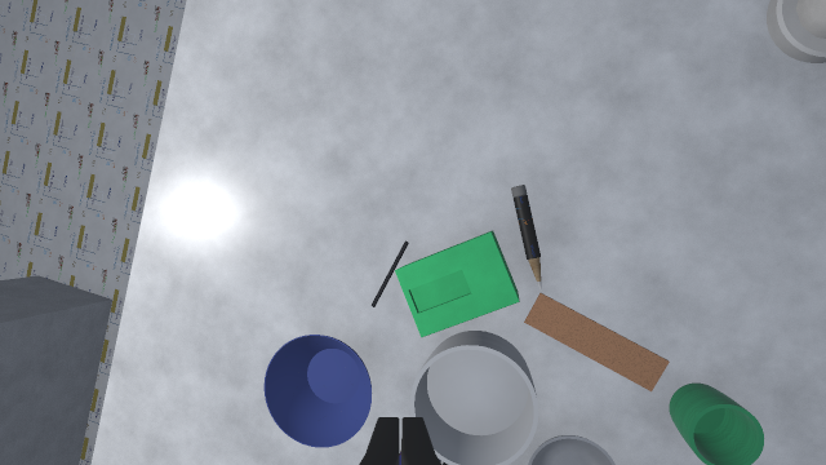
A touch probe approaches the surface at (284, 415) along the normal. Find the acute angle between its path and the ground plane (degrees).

Approximately 23°

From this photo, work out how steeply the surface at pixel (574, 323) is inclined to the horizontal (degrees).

Approximately 0°

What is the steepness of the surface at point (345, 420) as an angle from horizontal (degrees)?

Approximately 60°

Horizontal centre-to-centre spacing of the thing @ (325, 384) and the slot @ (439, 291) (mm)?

Approximately 164 millimetres

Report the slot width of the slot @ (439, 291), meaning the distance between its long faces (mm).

Approximately 24 millimetres

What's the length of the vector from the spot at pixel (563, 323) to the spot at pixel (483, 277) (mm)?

Approximately 112 millimetres

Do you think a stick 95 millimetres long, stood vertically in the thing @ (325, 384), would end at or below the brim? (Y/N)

N

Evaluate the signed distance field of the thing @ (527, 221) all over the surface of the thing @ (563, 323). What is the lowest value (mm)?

Approximately 5 millimetres

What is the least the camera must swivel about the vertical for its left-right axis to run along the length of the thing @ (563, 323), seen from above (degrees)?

Approximately 27°

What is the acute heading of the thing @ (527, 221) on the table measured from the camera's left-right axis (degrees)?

Approximately 77°

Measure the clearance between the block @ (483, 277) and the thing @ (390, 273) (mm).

Approximately 9 millimetres

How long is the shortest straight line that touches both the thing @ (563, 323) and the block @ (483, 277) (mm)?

Approximately 20 millimetres

